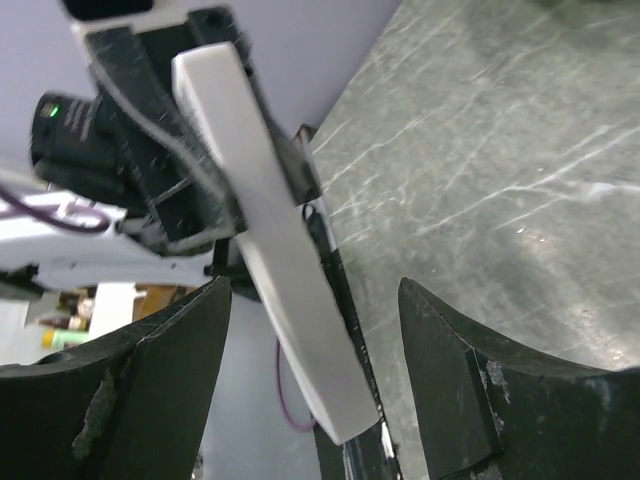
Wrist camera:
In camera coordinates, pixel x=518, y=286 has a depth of 12 inches.
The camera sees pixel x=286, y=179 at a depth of 5 inches.
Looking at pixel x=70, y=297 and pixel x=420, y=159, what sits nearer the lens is pixel x=420, y=159.
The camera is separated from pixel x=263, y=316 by 26 inches.
